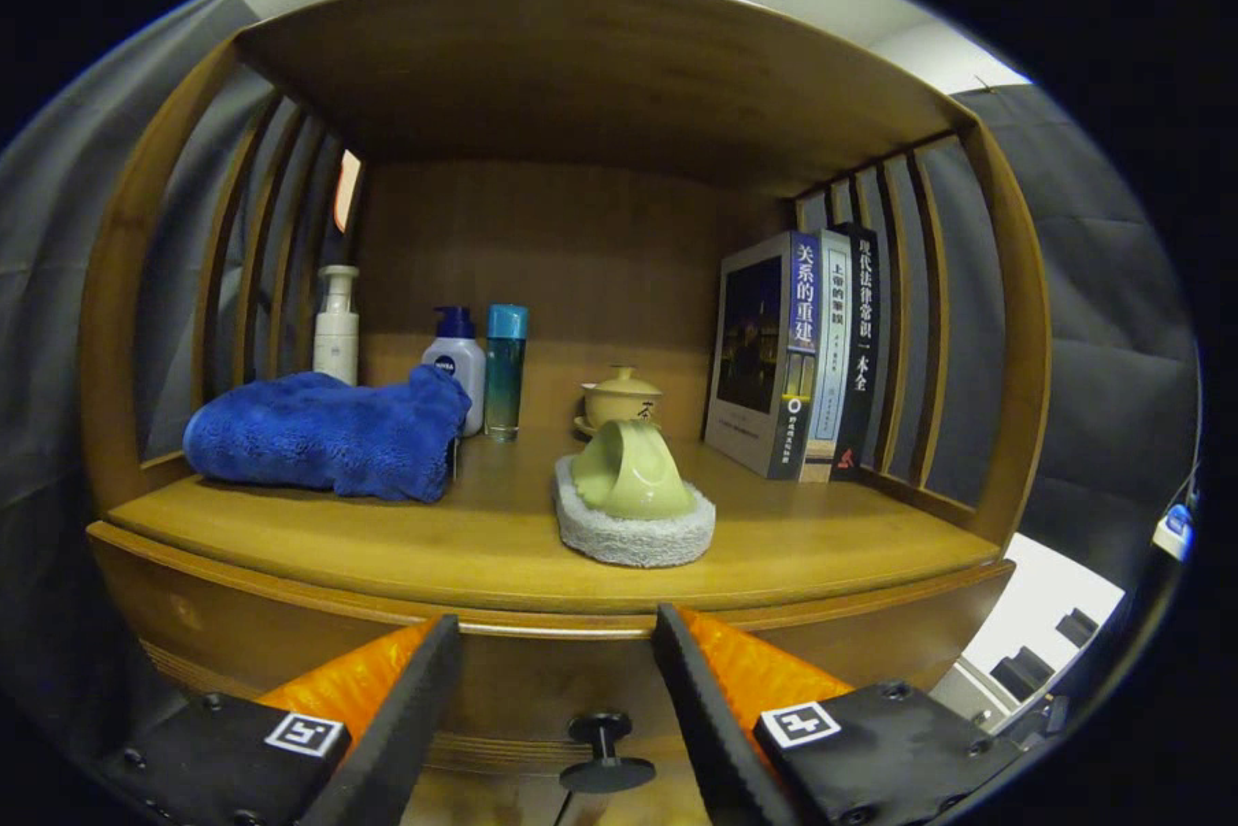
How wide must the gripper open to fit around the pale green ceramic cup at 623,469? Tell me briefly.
About 4.5 cm, judging by the image.
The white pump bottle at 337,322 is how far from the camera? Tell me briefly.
Roughly 37.1 cm.
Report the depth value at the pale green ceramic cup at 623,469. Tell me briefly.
Depth: 19.5 cm.
